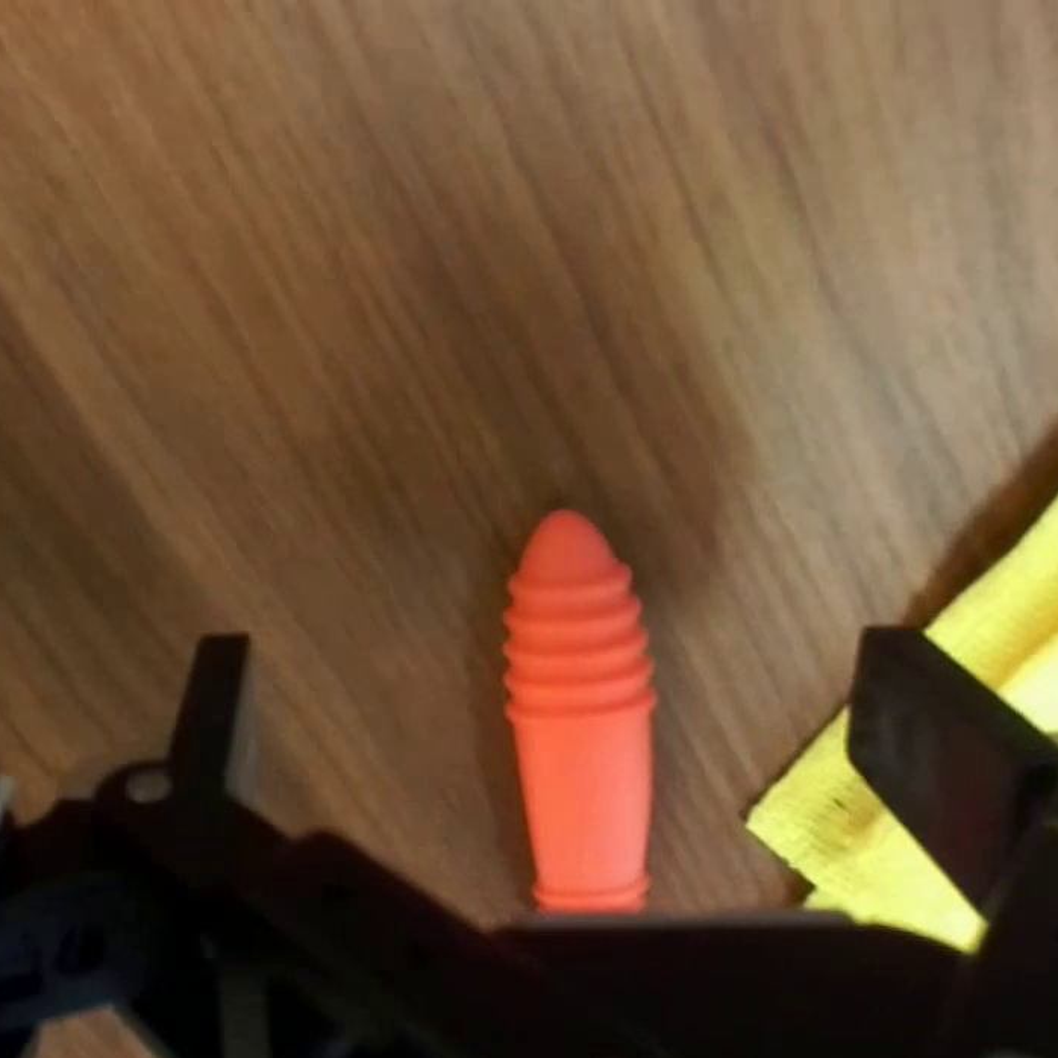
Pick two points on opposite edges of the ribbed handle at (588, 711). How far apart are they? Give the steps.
Actual size ≈ 2.4 cm
Endpoints: (505, 711), (654, 711)
Size in pixels = 654 − 505 = 149 px
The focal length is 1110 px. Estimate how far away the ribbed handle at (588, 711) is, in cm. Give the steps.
Distance from the camera = focal length × actual size / size in pixels = 1110 × 2.4 / 149 = 17.9 cm
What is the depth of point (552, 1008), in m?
0.076
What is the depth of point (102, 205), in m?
0.167
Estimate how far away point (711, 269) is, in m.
0.170
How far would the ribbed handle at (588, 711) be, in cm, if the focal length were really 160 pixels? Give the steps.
Distance from the camera = focal length × actual size / size in pixels = 160 × 2.4 / 149 = 2.6 cm
